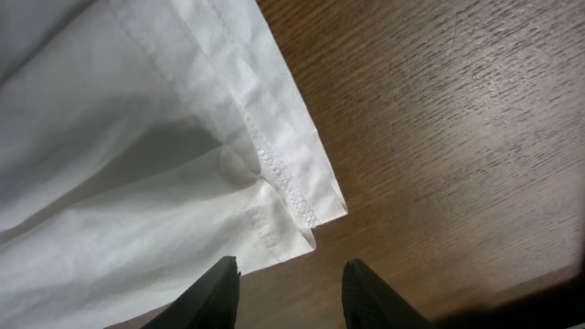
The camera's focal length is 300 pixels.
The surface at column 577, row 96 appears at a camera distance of 4.8 inches.
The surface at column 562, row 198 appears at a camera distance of 5.9 inches.
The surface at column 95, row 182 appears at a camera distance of 5.4 inches.
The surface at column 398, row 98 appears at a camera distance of 4.8 inches.
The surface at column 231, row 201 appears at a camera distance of 5.7 inches.
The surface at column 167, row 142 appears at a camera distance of 5.1 inches.
